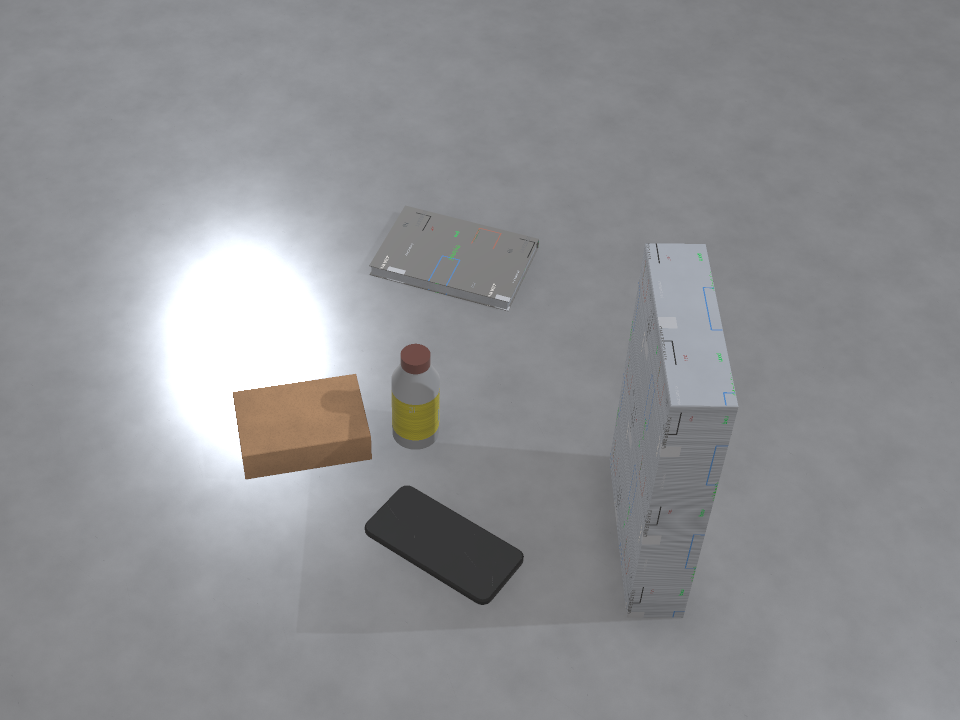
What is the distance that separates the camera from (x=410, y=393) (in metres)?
1.335

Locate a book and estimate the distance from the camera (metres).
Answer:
(455, 257), 1.581 metres

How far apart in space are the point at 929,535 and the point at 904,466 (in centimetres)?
8.9

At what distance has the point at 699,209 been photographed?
168.2 centimetres

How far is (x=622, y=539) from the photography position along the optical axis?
1294 mm

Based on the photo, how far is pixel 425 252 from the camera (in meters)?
1.586

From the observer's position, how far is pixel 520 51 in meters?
1.912

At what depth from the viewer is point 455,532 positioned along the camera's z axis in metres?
1.313

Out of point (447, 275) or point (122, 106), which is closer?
point (447, 275)

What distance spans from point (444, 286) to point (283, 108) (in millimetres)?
419

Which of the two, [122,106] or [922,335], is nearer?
[922,335]

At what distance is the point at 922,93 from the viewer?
6.150ft

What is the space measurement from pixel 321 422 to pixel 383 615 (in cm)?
22.1

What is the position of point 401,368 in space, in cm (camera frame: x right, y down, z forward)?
(-7.9, 0.9, 133.5)

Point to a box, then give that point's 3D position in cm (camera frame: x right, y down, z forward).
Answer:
[670, 428], at (15.2, 5.5, 106.3)

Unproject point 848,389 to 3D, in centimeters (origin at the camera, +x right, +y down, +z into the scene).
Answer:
(40.8, 3.3, 147.6)

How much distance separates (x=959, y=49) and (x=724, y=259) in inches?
24.58

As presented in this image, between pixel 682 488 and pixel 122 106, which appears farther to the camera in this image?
pixel 122 106

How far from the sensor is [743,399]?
57.48 inches
